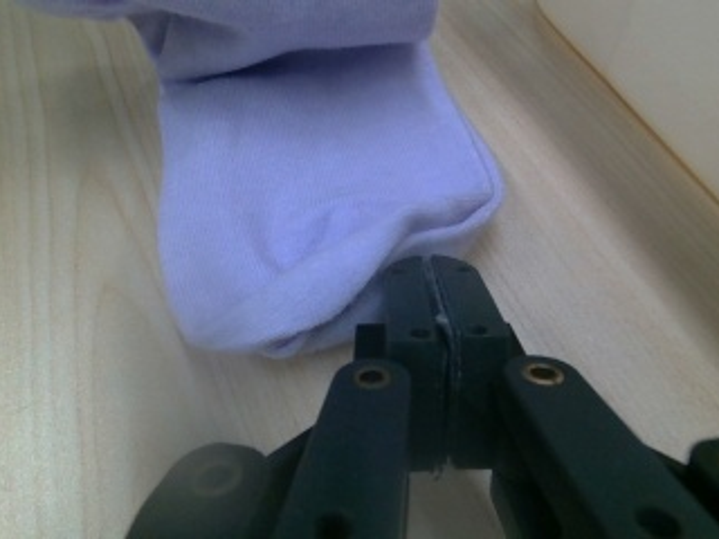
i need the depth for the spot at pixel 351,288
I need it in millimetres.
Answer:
90
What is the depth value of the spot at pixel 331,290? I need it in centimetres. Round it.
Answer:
9
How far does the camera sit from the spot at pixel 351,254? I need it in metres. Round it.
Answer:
0.09
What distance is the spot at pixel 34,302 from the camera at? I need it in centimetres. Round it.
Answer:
13
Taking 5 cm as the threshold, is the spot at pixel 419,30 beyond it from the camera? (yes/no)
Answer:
yes
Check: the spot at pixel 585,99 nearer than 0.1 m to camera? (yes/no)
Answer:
no
